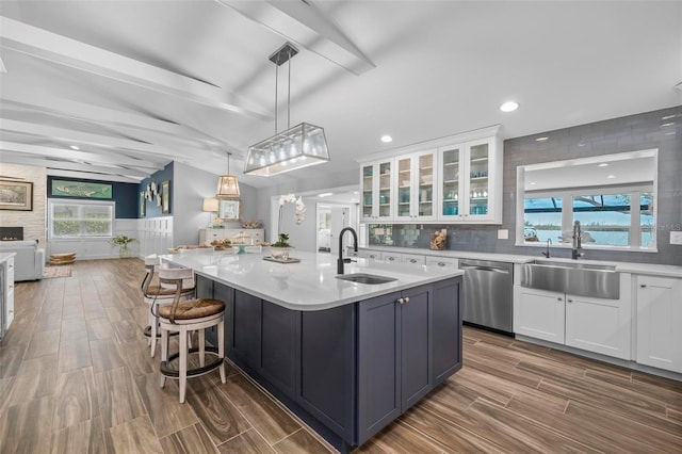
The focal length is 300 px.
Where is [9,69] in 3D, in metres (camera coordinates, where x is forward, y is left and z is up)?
(3.55, 3.91, 1.85)

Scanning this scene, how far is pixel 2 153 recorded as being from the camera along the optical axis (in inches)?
293

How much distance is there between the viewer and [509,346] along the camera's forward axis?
3037 mm

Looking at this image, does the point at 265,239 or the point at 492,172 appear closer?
the point at 492,172

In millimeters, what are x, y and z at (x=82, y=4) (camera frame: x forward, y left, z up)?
(2533, 2172, 1868)

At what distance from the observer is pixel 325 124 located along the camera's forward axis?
4.09 metres

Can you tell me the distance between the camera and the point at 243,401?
6.82 ft

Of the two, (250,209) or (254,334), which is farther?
(250,209)

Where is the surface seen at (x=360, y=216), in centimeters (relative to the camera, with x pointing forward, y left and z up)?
(499, -33, 17)

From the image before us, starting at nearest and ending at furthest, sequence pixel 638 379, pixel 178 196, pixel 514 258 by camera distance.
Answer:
pixel 638 379, pixel 514 258, pixel 178 196

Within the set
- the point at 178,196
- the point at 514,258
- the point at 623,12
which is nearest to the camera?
the point at 623,12

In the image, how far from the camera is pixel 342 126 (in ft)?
13.3

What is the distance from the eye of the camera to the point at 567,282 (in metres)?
2.81

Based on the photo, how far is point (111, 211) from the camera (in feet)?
33.7

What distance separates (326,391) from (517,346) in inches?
91.2

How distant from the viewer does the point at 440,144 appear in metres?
3.92

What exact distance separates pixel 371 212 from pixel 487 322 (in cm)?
227

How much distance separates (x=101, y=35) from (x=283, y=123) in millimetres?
2076

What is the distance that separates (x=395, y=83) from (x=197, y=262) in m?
2.59

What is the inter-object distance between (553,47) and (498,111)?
892 millimetres

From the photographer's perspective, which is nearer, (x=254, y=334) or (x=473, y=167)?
(x=254, y=334)

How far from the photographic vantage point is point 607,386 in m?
2.30

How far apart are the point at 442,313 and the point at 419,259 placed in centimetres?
189
